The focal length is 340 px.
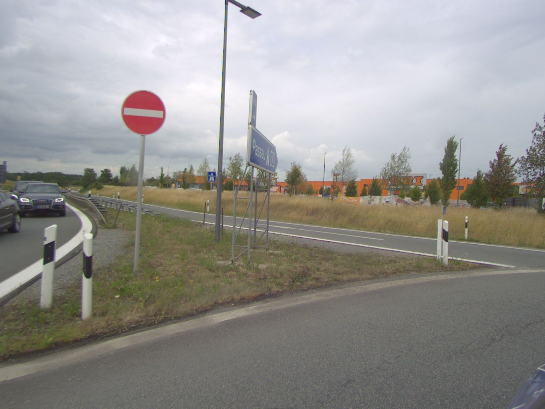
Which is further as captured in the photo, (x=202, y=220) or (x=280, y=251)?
(x=202, y=220)

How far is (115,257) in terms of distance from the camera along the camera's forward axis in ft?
23.2

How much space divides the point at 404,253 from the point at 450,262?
1.43 metres

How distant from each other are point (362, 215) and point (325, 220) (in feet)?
8.52

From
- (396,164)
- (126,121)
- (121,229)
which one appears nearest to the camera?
(126,121)

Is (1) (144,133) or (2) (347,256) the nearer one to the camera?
(1) (144,133)

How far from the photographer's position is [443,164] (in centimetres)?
3027

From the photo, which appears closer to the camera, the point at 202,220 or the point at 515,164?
the point at 202,220

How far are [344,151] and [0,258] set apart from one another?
44243 mm

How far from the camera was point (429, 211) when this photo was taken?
79.5ft

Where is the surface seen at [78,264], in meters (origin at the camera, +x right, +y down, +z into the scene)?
(-3.69, 1.09, 6.50)

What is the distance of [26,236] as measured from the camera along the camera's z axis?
9982 millimetres

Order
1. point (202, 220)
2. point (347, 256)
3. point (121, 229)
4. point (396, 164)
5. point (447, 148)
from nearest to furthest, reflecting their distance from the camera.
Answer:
point (347, 256) < point (121, 229) < point (202, 220) < point (447, 148) < point (396, 164)

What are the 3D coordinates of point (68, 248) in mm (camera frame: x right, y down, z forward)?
(-4781, 1005, 8026)

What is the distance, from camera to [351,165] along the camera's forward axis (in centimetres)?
4620

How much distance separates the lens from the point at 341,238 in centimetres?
1173

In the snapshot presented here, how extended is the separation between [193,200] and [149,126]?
33.4 metres

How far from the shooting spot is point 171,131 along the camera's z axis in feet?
19.7

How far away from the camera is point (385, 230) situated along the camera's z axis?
649 inches

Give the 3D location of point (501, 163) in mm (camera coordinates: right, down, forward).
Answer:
(21813, -3807, 31861)

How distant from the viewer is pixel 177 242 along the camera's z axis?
382 inches

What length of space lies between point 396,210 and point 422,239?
39.9 ft

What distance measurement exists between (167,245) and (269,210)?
19.4 metres
